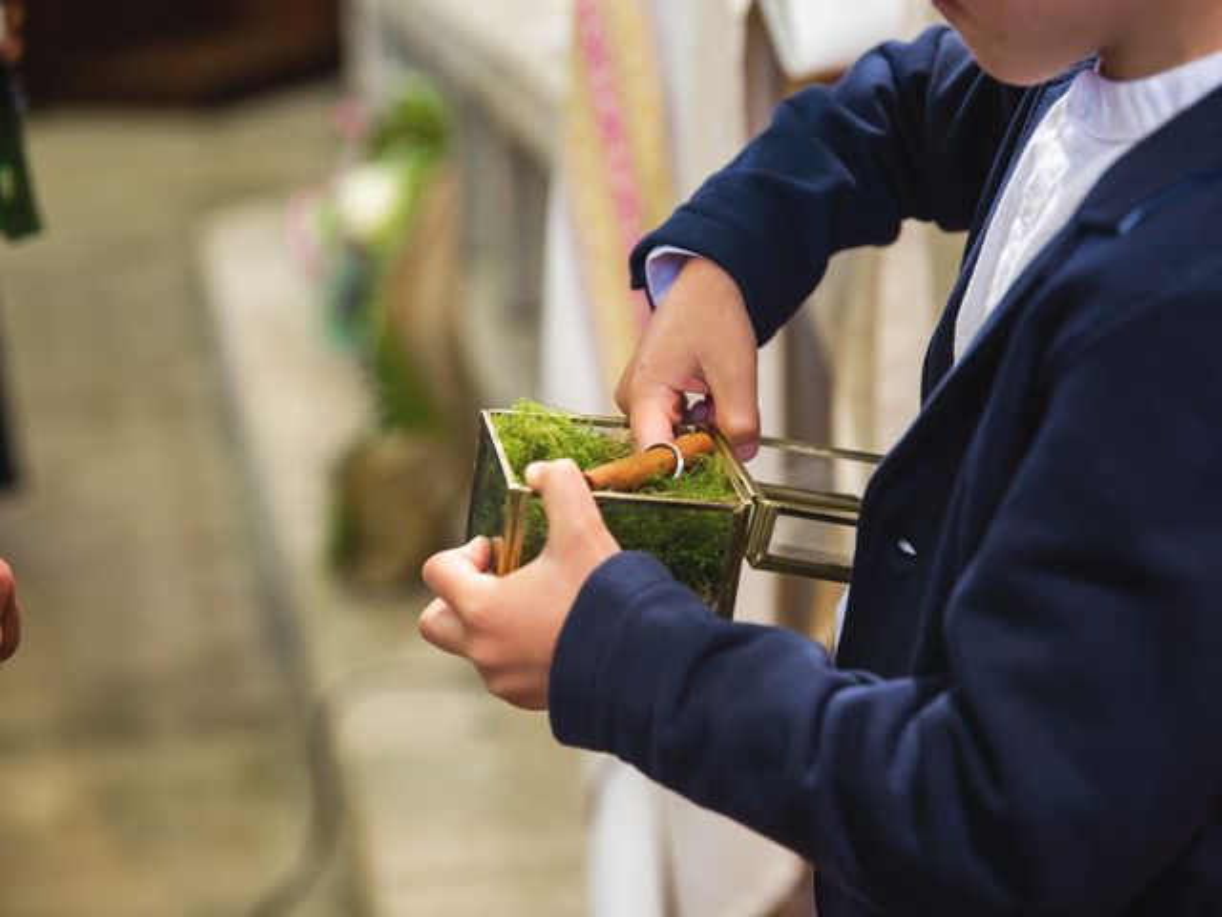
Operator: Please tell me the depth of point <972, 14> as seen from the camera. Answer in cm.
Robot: Roughly 72.2 cm from the viewpoint.
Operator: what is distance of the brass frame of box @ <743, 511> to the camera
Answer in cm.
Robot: About 79.5 cm.
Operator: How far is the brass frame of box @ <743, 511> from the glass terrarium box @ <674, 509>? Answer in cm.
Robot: Close to 2.3 cm.
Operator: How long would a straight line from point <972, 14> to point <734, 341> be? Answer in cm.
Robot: 17.9 cm
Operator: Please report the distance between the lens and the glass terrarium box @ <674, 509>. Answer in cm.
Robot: 78.7 cm from the camera.
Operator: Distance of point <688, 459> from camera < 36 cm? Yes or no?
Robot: no
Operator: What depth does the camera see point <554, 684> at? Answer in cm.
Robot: About 74.7 cm from the camera.
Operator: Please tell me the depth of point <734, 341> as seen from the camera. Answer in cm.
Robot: Depth: 86.5 cm.
